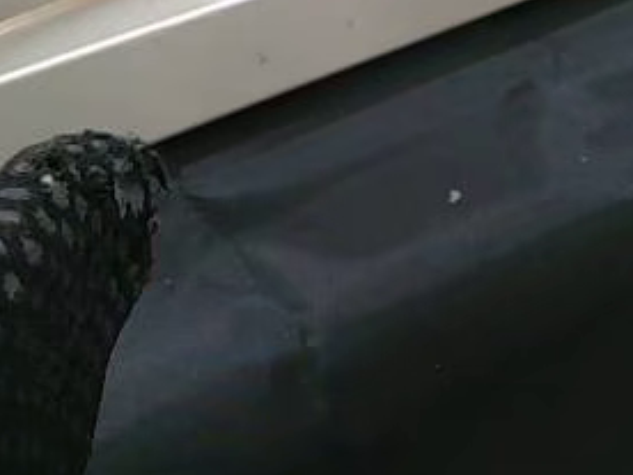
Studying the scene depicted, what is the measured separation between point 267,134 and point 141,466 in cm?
10.3

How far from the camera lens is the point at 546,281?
22.5 centimetres

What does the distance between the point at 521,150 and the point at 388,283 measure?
59mm

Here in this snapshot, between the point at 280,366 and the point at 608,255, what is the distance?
88 millimetres

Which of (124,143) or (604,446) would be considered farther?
(604,446)

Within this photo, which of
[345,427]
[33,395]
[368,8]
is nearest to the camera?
[33,395]

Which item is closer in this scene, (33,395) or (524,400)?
(33,395)

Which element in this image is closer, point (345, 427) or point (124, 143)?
point (124, 143)

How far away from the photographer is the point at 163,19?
23.5 cm

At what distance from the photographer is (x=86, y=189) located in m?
0.088

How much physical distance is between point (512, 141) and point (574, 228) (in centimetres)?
3.3

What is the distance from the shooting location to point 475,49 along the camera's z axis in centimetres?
28.6

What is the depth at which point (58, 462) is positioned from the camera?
77 millimetres

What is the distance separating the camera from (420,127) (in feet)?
0.841

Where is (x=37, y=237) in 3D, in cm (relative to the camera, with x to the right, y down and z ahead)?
(-2.3, 0.0, 7.7)

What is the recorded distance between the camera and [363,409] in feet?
0.675

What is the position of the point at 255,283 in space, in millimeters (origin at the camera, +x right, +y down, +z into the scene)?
(-14, 10, 214)

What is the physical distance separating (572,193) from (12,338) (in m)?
0.186

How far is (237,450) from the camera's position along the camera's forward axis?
0.194 m

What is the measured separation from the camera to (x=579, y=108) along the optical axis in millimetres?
259

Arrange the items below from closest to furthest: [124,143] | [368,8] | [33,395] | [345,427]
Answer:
[33,395]
[124,143]
[345,427]
[368,8]

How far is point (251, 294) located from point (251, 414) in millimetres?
28

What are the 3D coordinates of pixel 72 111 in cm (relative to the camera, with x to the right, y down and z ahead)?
(-6.0, -3.1, 22.6)
